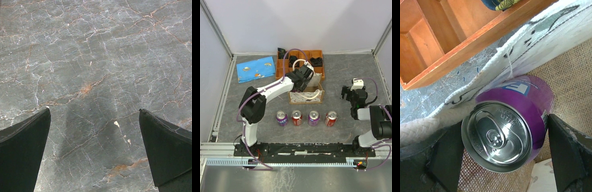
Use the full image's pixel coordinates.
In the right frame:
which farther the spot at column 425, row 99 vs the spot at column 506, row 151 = spot at column 425, row 99
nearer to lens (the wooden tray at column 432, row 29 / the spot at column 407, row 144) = spot at column 407, row 144
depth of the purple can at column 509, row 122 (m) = 0.117
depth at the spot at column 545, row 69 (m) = 0.204
